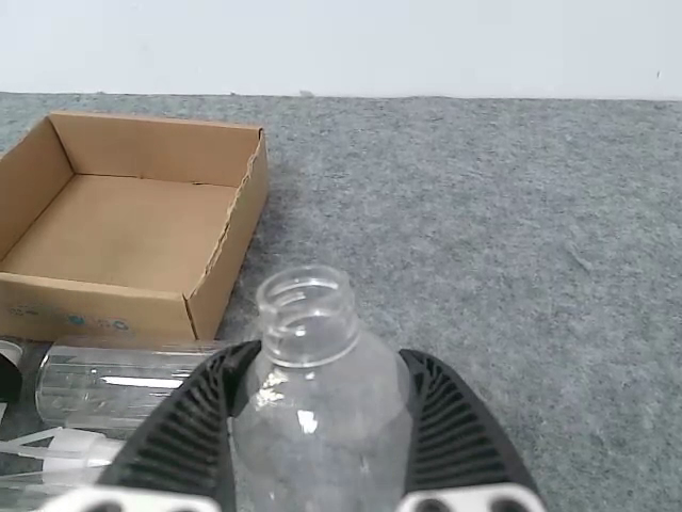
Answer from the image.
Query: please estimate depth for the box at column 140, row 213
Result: Around 34.8 cm.
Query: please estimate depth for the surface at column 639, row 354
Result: Around 26.8 cm.
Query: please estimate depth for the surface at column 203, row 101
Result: Around 46.1 cm.
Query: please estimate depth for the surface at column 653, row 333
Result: Around 27.9 cm.
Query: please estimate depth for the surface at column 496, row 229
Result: Around 33.7 cm.
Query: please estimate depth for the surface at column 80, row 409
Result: Around 23.1 cm.
